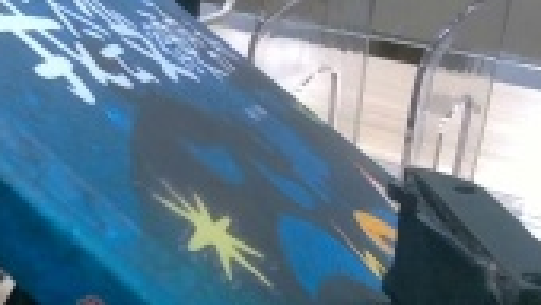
How far away from the viewer does the book located at (58, 96) sit, in millimetres?
90 mm
Which of pixel (154, 77) and pixel (71, 169) is the camera farther from?
pixel (154, 77)
Judging from the image, how far is pixel (141, 277) from pixel (278, 198), in millimetres?
76 mm
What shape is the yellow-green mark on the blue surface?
It is shaped like a starburst with thin pointed rays.
In the actual world, pixel (224, 290) is how far from the book located at (58, 96), in millimetres?
35 mm
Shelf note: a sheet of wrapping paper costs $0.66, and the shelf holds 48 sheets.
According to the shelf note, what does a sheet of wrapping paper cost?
$0.66 per sheet
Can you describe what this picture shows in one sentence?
A blue book-like object with white lettering and a dark design is seen up close, with a dark gripper part at the right and clear curved pieces behind it.
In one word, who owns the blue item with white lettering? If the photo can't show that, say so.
Unknown
